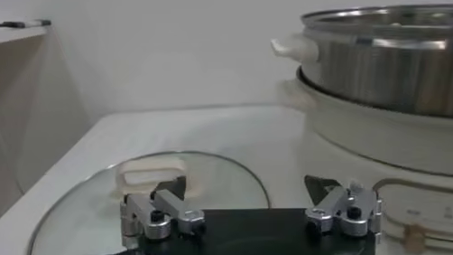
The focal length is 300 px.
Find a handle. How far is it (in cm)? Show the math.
Position in the image: (293, 46)
Edge pixels: (272, 48), (318, 48)
Size in the image = 318 - 272 = 46 px
Actual size ≈ 5.0 cm
Distance from the camera = focal length * actual size / size in the image = 300 * 5.0 / 46 = 32.6 cm
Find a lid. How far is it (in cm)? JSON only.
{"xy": [77, 232], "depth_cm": 34.6}
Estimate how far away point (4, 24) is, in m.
0.564
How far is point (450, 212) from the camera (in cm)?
26.7
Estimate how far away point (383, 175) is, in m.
0.288
